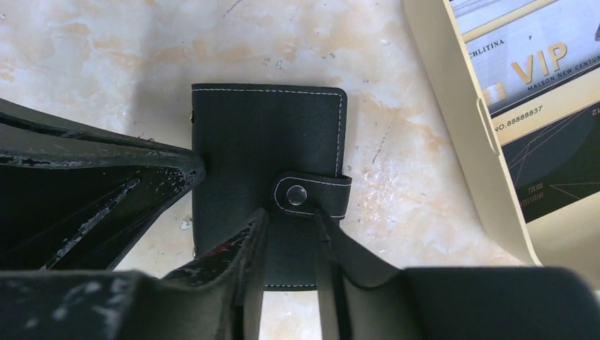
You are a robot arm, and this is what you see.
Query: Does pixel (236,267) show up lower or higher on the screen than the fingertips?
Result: lower
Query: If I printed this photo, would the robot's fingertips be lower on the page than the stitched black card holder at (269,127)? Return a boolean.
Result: true
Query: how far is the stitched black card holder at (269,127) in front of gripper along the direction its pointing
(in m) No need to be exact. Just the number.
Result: 0.03
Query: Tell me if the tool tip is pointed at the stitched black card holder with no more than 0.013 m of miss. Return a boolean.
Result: false
